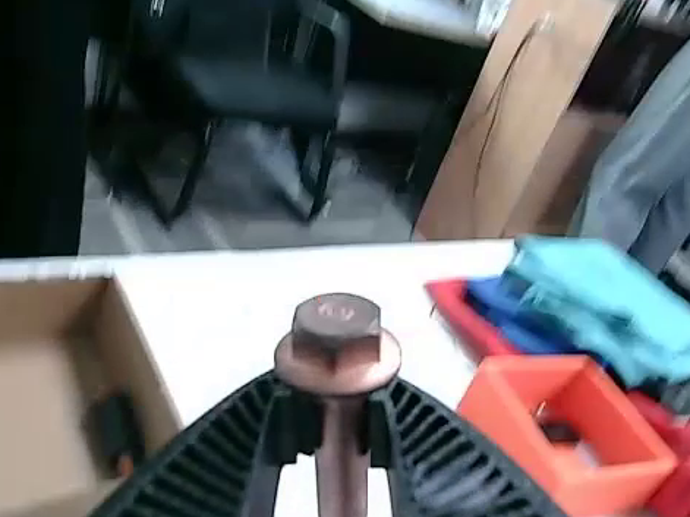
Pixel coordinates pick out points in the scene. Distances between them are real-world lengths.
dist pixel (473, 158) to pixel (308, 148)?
0.57m
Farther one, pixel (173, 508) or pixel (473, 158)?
pixel (473, 158)
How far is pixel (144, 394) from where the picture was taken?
0.38m
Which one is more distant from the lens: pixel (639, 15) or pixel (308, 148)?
pixel (308, 148)
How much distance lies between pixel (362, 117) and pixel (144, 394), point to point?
2.23m
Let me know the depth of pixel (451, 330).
0.58m
